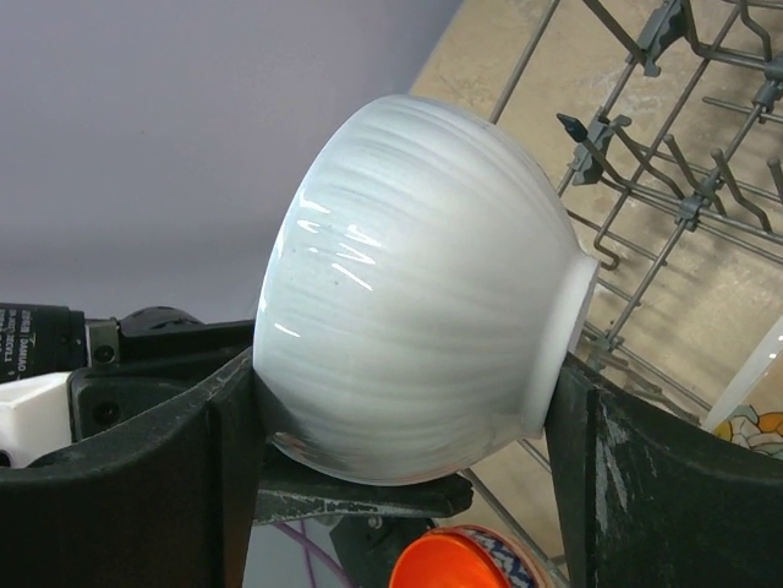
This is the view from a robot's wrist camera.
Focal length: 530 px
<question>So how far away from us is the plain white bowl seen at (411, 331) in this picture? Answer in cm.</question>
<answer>11.5 centimeters</answer>
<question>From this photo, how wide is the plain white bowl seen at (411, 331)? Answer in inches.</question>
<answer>2.8 inches</answer>
